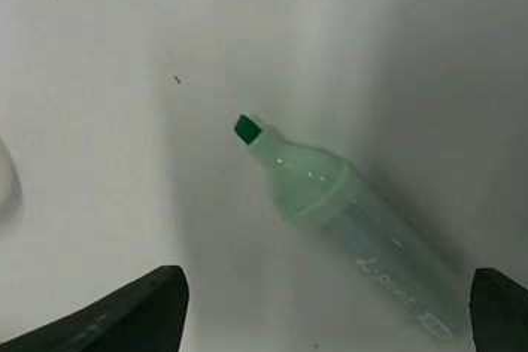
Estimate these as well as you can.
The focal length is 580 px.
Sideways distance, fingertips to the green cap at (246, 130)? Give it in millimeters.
Left: 18 millimeters.

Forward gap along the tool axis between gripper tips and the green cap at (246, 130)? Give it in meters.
0.020 meters.

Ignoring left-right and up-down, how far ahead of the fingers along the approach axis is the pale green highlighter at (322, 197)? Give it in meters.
0.012 meters.

